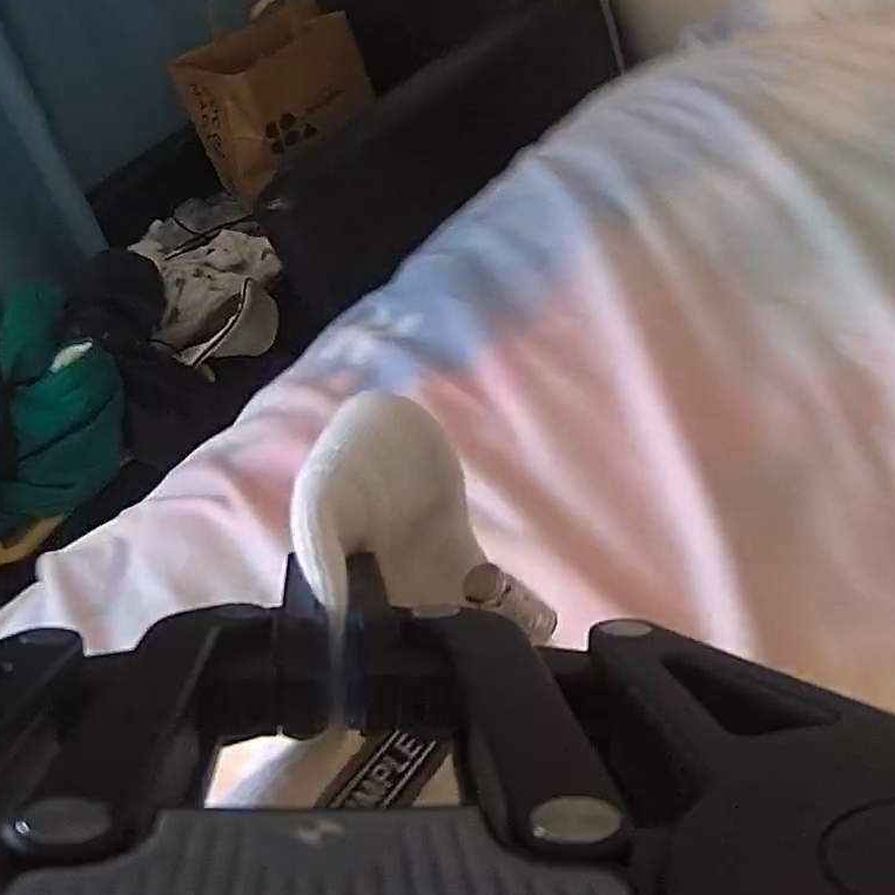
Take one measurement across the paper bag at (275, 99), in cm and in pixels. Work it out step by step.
Actual size ≈ 28.9 cm
Edge pixels: (201, 139), (360, 55)
Size in the image = √((360 − 201)² + (139 − 55)²) = 180 px
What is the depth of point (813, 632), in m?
0.250
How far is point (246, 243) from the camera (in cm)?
123.1
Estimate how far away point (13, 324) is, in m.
1.015
